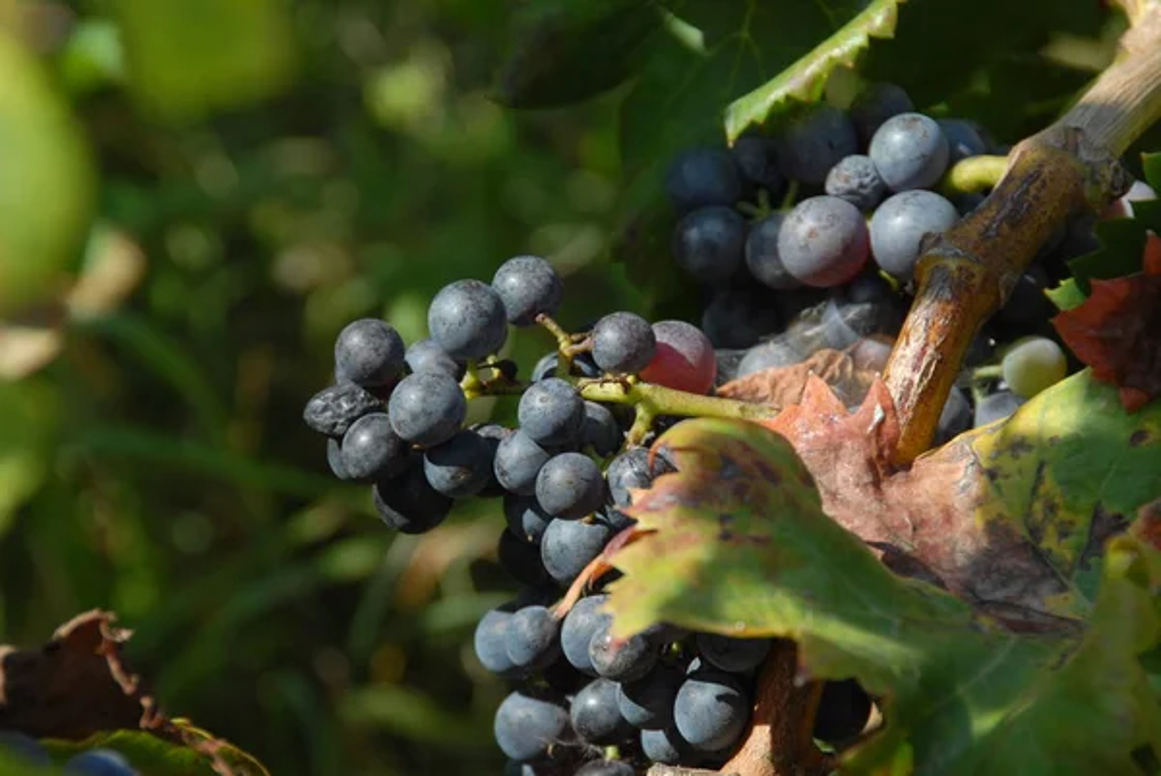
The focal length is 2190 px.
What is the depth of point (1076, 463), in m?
0.35
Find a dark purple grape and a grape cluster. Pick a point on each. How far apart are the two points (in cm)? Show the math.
Dark purple grape: at (467, 320), depth: about 35.0 cm
Grape cluster: at (544, 511), depth: about 34.7 cm
Gap in the image plane: about 3.3 cm
Depth gap = 35.0 - 34.7 = 0.3 cm
Distance = sqrt(gap in the image plane^2 + depth gap^2) = sqrt(3.3^2 + 0.3^2) = 3.3 cm
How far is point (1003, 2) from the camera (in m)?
0.45
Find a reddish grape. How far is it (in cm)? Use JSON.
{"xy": [682, 358], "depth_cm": 36.4}
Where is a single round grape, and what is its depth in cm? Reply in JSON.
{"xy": [815, 142], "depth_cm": 39.2}
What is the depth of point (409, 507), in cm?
35.3
